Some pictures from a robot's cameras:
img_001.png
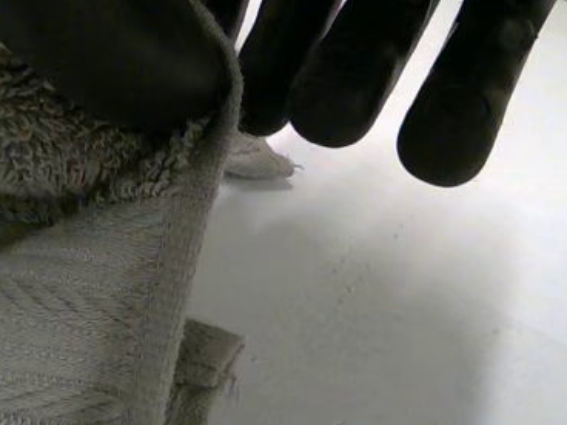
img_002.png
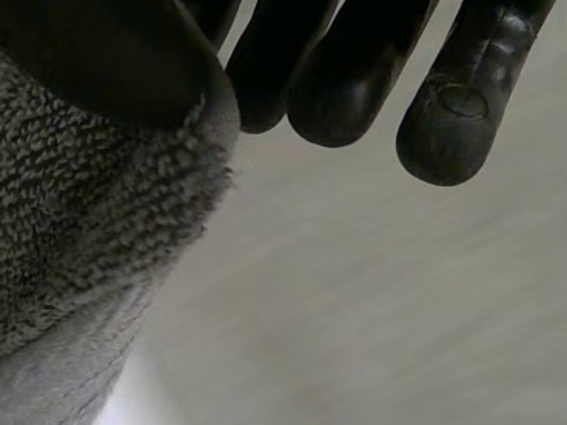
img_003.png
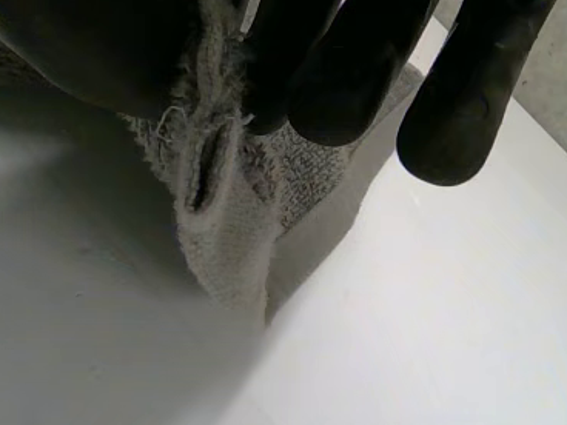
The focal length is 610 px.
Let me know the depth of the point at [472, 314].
29.8 centimetres

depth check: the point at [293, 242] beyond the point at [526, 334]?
No

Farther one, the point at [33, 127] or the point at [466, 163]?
The point at [33, 127]

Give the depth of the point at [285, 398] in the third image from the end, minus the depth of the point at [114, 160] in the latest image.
-6.5 centimetres

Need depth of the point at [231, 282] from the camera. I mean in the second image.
60.0 centimetres

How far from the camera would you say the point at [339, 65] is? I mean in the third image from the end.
11.6 centimetres

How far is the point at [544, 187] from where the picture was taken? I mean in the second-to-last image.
52.8 centimetres

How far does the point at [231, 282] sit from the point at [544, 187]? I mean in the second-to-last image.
29.7 centimetres

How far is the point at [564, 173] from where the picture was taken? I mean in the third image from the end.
26.8 centimetres

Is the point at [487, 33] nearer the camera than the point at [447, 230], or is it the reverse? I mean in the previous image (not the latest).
The point at [487, 33]

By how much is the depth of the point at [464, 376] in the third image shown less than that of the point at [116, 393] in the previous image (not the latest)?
30.3 centimetres

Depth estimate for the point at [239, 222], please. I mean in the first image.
18.9 centimetres

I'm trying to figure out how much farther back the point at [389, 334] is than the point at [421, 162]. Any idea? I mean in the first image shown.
5.1 centimetres

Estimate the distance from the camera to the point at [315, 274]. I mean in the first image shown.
17.8 centimetres

